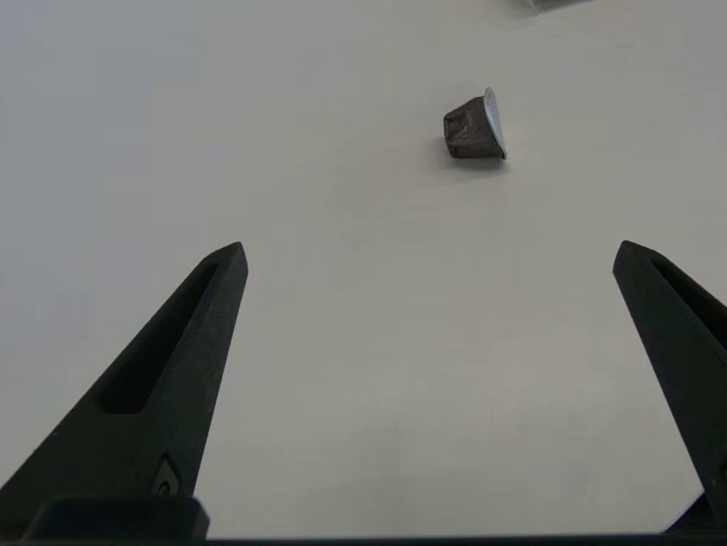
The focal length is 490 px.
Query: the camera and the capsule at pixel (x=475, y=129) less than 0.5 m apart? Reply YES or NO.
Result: YES
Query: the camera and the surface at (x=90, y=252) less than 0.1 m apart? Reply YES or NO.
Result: NO
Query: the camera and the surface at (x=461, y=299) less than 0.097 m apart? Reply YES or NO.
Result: NO
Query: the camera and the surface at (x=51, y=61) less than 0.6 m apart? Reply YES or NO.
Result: YES
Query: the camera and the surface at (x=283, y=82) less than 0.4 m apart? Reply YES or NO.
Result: YES
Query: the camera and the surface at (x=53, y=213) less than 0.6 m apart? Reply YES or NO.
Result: YES
